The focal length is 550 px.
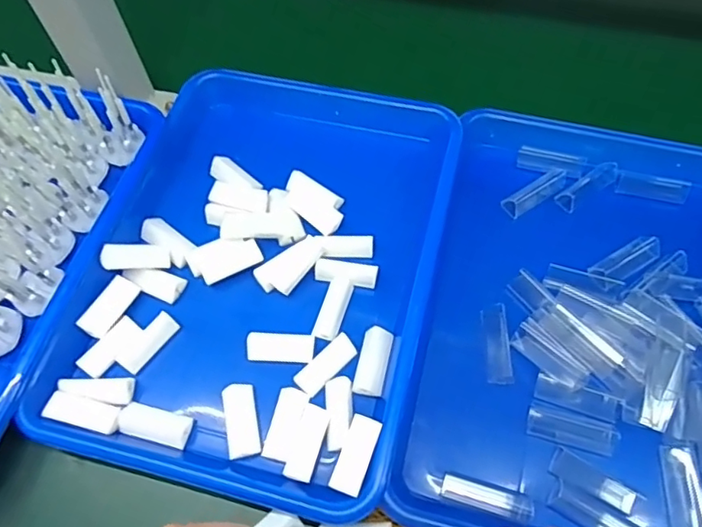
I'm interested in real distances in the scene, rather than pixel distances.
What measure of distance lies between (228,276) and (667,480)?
326mm

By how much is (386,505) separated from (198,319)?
187 mm

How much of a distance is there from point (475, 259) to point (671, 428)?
17.4cm

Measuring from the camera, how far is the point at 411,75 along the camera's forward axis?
0.750 metres

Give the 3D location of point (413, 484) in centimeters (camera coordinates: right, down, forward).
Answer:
(4.0, 14.0, 34.7)

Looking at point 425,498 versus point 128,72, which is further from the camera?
point 128,72

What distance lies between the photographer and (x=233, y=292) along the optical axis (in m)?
0.412

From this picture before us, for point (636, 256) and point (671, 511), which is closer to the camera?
point (671, 511)

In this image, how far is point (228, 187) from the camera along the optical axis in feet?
1.469

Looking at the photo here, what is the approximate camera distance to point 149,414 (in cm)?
36.4

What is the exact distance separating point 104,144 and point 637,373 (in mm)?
437

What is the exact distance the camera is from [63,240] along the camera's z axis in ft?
1.400

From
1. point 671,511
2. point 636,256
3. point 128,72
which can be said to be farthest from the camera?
point 128,72

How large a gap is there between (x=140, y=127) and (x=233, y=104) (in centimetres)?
8.6

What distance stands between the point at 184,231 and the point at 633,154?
372 millimetres

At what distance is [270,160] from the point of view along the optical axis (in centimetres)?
48.7

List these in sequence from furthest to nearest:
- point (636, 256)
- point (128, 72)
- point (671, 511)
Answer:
point (128, 72)
point (636, 256)
point (671, 511)

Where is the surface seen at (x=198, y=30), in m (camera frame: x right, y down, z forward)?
(-0.165, -0.254, 0.605)

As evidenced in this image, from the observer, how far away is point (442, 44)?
724mm

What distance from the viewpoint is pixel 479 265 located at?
42.6cm

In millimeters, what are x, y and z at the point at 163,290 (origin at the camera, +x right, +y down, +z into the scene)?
(-139, 20, 411)

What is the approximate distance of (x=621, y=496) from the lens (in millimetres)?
338

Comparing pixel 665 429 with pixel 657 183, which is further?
pixel 657 183
